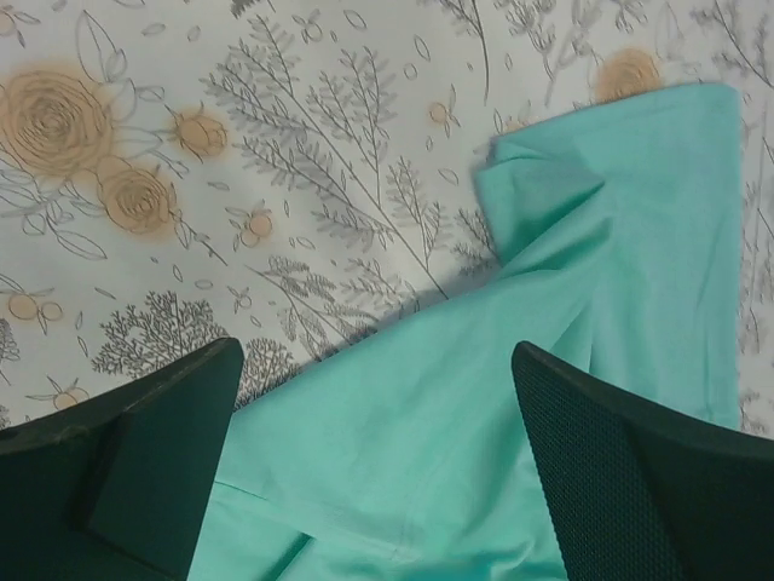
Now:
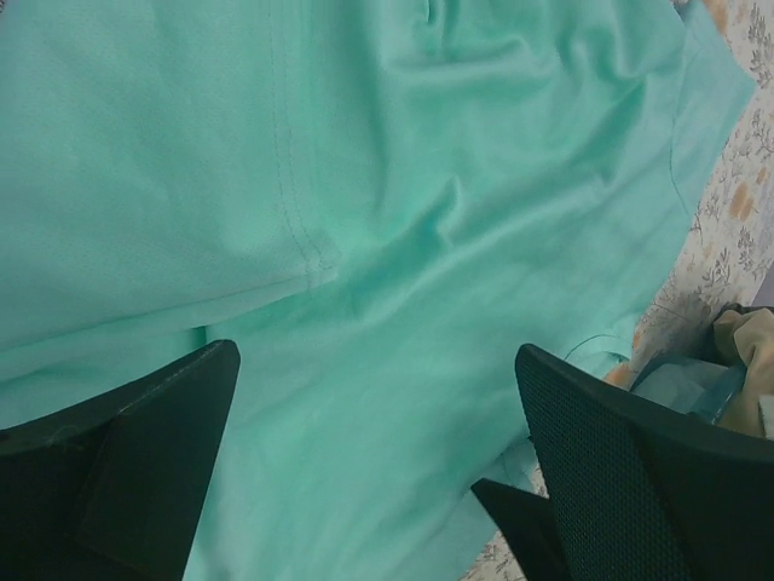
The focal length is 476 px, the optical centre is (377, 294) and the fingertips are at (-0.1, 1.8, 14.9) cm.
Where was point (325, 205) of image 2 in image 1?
[435, 511]
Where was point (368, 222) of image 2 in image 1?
[451, 538]
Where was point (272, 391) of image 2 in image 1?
out of view
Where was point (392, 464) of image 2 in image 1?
out of view
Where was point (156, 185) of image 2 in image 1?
[354, 449]
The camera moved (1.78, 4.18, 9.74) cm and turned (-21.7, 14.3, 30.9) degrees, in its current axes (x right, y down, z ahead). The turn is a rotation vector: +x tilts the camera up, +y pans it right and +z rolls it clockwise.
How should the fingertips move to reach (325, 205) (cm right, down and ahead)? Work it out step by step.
Same point in image 1: (435, 511)
Lens distortion: small
Without the rotation = (435, 511) rotated by (21.7, -14.3, -30.9) degrees = (368, 299)
Disparity in y = 299 − 205 = 94 px
Pixels from centre = 299 − 294 = 5 px
Depth = (focal length × move down − pixels from centre × move ahead) ÷ disparity = (476 × 4.18 − 5 × 9.74) ÷ 94 = (1989.68 − 48.7) ÷ 94 = 1940.98 ÷ 94 = 20.6 cm
Right of the camera = (x − centre x) × depth ÷ focal length = (325 − 377) × 20.6 ÷ 476 = -2.3 cm
Down from the camera = (y − centre y) × depth ÷ focal length = (205 − 294) × 20.6 ÷ 476 = -3.9 cm
Offset = (right, down, depth) − fingertips = (-2.3, -3.9, 20.6) − (-0.1, 1.8, 14.9) = (-2.2, -5.7, 5.7) cm
Between the fingers? no
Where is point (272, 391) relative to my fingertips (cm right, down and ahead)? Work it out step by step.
Same point in image 1: out of view, so can't triangulate
Depth ≈ 22.1 cm
Right of the camera = (x − centre x) × depth ÷ focal length = (272 − 377) × 22.1 ÷ 476 = -4.9 cm
Down from the camera = (y − centre y) × depth ÷ focal length = (391 − 294) × 22.1 ÷ 476 = 4.5 cm
Offset = (right, down, depth) − fingertips = (-4.9, 4.5, 22.1) − (-0.1, 1.8, 14.9) = (-4.8, 2.7, 7.2) cm
Between the fingers? no
